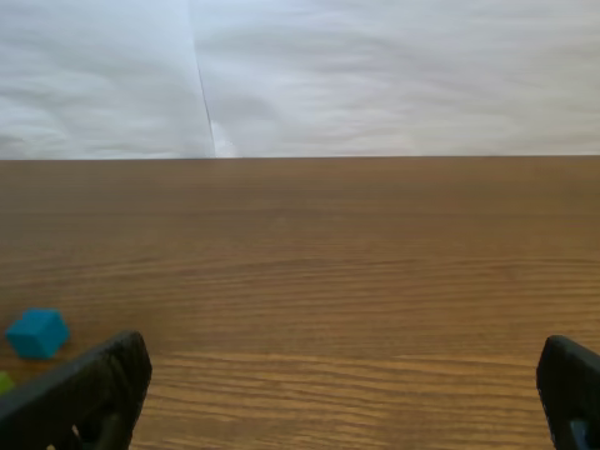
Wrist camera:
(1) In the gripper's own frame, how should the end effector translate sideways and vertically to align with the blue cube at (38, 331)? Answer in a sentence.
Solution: Move the gripper 23.4 cm to the left and 14.2 cm down.
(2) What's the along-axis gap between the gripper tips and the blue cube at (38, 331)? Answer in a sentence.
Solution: Measured along the approach axis, the fingertips are short of the blue cube at (38, 331) by 15.8 cm.
